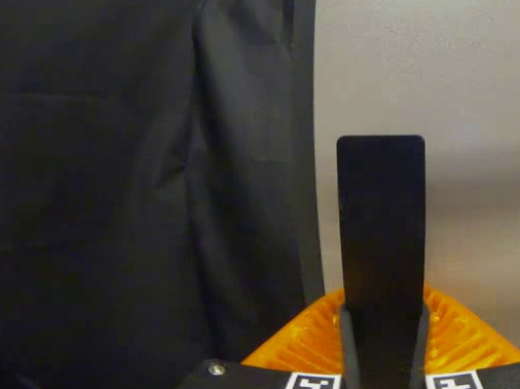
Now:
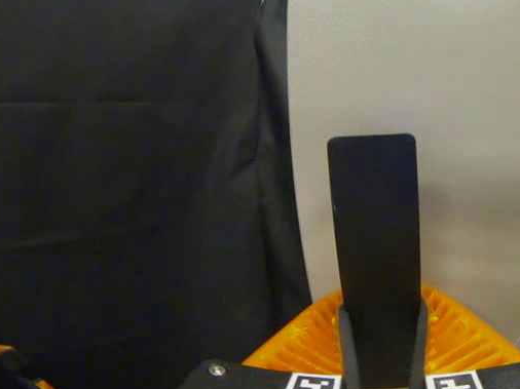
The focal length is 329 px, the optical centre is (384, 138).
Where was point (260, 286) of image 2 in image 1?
[194, 306]
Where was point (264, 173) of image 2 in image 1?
[193, 181]
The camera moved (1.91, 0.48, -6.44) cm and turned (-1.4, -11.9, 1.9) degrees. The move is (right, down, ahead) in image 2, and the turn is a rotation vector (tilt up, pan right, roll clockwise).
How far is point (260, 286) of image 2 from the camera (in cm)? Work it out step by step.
In image 1: (194, 306)
Lens distortion: too large to triangulate
Depth by eye ≈ 86.4 cm
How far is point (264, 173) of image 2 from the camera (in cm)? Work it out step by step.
In image 1: (193, 181)
Lens distortion: too large to triangulate
Depth by eye ≈ 88.8 cm
